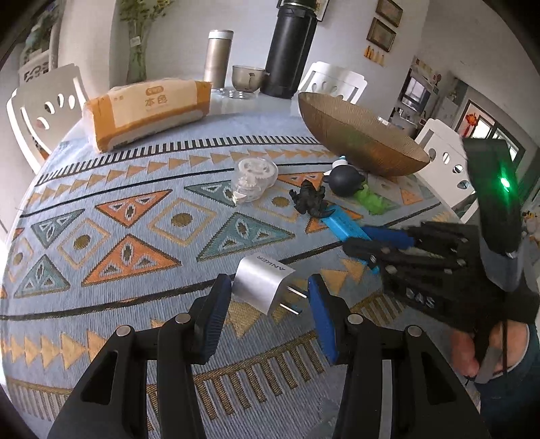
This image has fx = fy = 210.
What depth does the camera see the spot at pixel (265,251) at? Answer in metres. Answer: 0.163m
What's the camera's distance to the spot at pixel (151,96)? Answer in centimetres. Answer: 21.0cm
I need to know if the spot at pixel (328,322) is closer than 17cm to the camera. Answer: yep
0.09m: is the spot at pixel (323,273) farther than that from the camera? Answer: yep
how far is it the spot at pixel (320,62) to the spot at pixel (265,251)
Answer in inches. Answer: 39.2in
